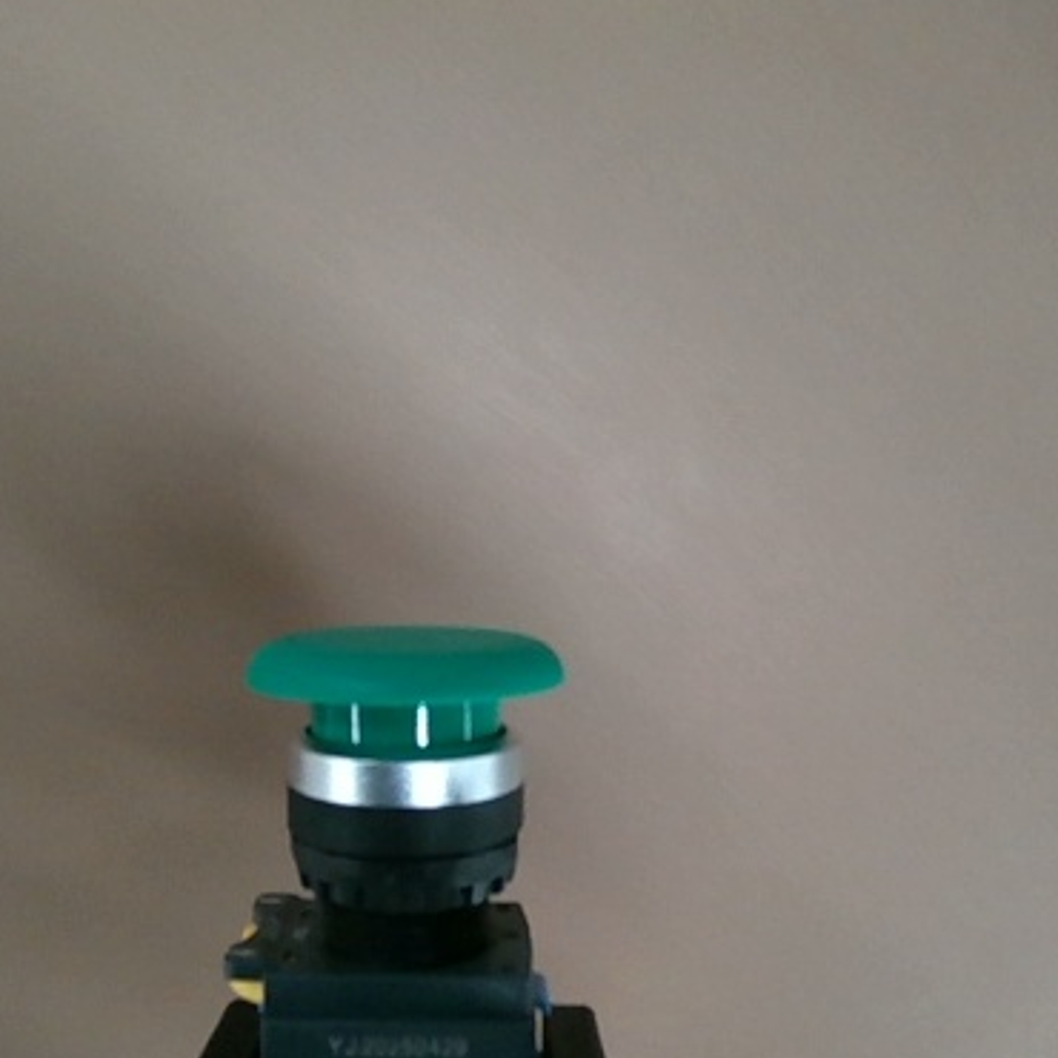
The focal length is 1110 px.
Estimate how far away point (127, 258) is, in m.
0.276
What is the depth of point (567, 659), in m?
0.309
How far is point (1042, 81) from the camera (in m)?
0.287
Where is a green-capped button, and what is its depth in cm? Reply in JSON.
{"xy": [390, 690], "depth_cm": 12.5}
